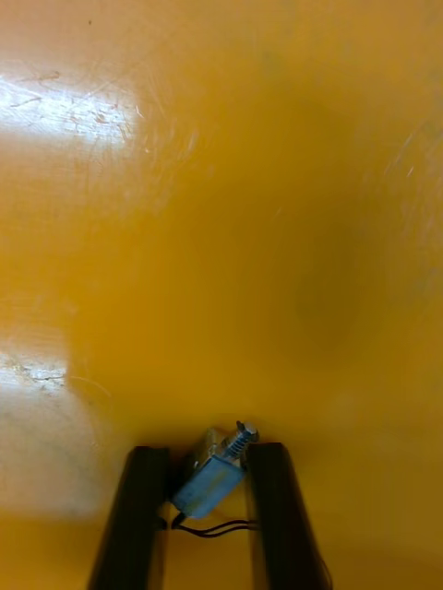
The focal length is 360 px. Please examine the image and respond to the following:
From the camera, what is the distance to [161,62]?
0.068 m

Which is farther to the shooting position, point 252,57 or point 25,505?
point 25,505

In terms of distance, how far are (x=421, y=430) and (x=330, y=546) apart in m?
0.048

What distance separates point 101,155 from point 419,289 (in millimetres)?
76

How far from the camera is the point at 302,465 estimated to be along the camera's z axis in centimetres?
10.0

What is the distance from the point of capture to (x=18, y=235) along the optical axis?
78 mm

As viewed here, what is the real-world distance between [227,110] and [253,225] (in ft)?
0.077

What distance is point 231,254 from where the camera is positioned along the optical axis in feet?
0.263

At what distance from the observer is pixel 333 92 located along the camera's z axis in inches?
2.77

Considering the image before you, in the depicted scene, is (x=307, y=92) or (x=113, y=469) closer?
(x=307, y=92)

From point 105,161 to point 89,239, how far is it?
0.017 meters

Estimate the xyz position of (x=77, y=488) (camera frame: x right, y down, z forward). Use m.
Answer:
(-0.038, 0.057, 0.101)

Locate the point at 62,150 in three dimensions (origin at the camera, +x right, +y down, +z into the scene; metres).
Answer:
(-0.030, -0.027, 0.072)

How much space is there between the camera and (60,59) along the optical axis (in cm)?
6.7

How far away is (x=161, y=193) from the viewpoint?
75 millimetres

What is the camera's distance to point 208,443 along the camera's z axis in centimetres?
9.4

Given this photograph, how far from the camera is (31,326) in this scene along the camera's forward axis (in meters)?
0.085

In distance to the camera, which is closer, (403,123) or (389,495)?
(403,123)

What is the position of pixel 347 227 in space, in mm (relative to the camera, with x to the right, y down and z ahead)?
(29, -13, 79)

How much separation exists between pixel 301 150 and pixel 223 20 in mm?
28

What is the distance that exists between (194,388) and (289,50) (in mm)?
76
